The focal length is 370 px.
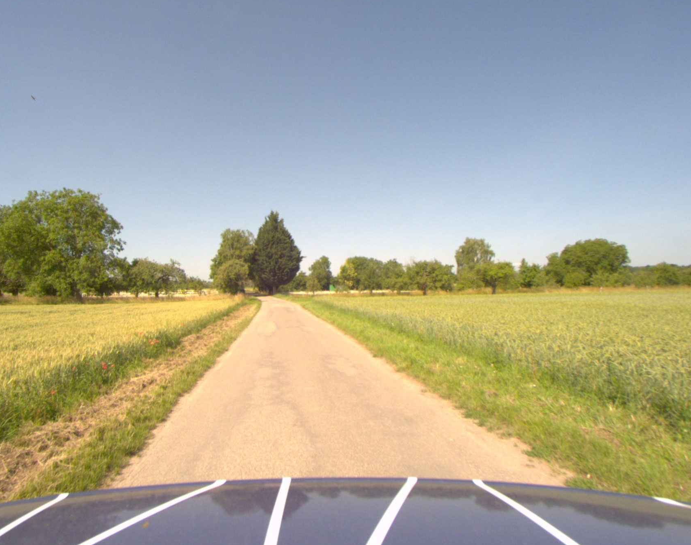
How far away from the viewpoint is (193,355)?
902cm

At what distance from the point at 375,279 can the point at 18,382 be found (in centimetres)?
5848

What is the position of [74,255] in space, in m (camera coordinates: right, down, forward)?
(-33.40, -2.19, 41.00)

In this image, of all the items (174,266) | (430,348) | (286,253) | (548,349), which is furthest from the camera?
(286,253)

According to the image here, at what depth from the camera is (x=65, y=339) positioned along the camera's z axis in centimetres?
935

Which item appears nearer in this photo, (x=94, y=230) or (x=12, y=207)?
(x=94, y=230)

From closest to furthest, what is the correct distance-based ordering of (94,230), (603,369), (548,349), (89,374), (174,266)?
(89,374) → (603,369) → (548,349) → (94,230) → (174,266)

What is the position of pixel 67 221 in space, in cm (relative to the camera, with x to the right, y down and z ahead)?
(-3660, -680, 4399)

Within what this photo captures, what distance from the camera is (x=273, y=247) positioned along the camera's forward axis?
257 ft

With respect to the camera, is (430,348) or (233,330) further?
(233,330)

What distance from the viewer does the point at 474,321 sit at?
42.8 ft

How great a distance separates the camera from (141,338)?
9210mm

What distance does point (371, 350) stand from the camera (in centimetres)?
1010

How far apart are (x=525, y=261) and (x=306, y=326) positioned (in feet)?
212

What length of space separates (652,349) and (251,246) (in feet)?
238

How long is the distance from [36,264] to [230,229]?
3998 centimetres

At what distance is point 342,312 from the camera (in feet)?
73.6

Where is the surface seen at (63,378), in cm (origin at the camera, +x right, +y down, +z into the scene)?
(-423, 159, 489)

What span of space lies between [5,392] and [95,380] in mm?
1408

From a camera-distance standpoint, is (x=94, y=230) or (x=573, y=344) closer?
(x=573, y=344)

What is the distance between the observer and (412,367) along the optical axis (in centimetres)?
771

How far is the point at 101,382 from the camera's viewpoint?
569cm

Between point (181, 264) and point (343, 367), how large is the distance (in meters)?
43.7
